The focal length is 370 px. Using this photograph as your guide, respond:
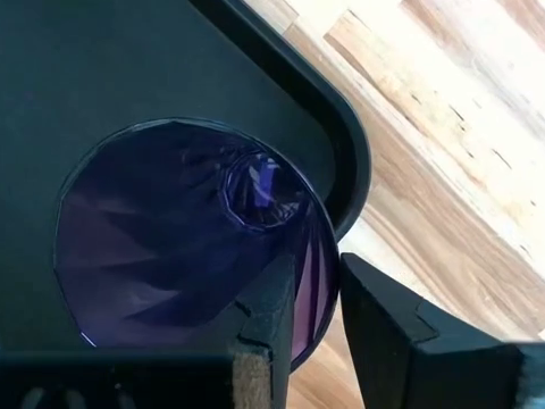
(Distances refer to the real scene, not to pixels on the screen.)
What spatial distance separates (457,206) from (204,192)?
7.86 inches

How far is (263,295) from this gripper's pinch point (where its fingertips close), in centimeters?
3.6

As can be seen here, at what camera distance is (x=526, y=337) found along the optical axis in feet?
0.89

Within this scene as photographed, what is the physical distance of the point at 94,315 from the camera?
126 mm

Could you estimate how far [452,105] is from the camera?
0.25m

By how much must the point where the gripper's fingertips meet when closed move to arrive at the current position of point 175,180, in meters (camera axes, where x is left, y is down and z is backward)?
(0.049, -0.027, -0.023)

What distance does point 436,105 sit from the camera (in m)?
0.25

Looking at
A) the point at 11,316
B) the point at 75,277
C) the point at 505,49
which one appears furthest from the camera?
the point at 11,316

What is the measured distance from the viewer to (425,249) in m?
0.27

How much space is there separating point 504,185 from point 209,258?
22.2 cm

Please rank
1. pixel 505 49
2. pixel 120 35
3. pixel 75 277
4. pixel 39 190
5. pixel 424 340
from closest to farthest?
pixel 424 340 → pixel 75 277 → pixel 505 49 → pixel 120 35 → pixel 39 190

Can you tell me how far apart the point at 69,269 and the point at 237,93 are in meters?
0.17

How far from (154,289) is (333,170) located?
16.2cm

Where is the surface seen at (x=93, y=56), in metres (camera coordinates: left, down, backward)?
(0.126, -0.104, -0.263)

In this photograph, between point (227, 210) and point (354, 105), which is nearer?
point (227, 210)

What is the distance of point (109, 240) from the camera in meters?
0.13

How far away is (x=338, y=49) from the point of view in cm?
24.6

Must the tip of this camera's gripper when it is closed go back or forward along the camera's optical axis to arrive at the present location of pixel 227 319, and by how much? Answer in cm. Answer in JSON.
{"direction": "back", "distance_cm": 4.3}

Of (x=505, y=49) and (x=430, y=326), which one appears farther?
(x=505, y=49)

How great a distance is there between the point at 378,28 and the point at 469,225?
0.495ft

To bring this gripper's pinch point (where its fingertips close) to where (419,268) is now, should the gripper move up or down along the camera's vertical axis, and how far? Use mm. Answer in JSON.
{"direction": "down", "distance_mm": 29}

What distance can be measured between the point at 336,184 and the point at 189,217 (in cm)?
14.6

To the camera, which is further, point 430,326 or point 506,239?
point 506,239

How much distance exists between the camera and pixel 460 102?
24.5 centimetres

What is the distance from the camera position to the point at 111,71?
0.865ft

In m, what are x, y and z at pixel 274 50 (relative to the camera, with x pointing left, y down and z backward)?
(-0.001, -0.097, -0.233)

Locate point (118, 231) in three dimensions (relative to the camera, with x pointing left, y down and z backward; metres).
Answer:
(0.053, 0.009, -0.130)
